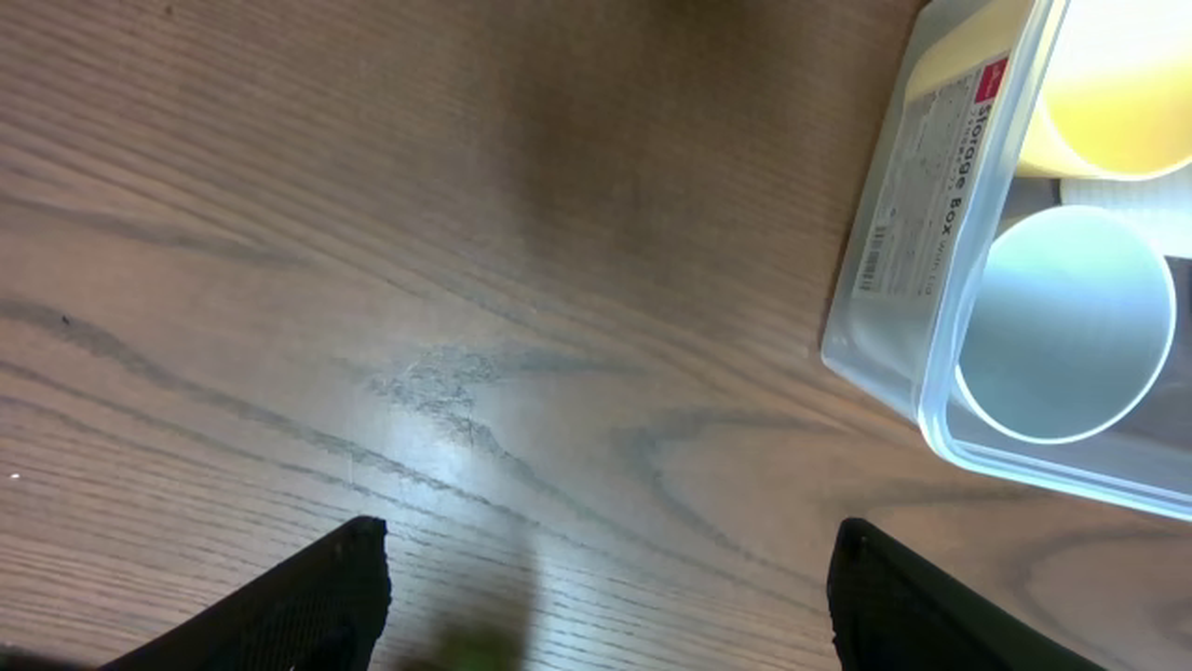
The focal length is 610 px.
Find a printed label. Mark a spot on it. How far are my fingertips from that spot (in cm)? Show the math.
Where the fingertips would meet: pixel (594, 551), depth ≈ 9.5 cm
Printed label: pixel (921, 211), depth ≈ 20.3 cm
Forward = object depth - fingertip depth = 20.3 - 9.5 = 10.8 cm
Right of the fingertips ≈ 10.9 cm
Down from the fingertips ≈ -7.6 cm
Total distance = √(forward² + right² + down²) = √(10.8² + 10.9² + (-7.6)²) = 17.1 cm
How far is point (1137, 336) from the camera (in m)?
0.20
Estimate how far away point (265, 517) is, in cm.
26.1
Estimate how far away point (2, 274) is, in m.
0.23
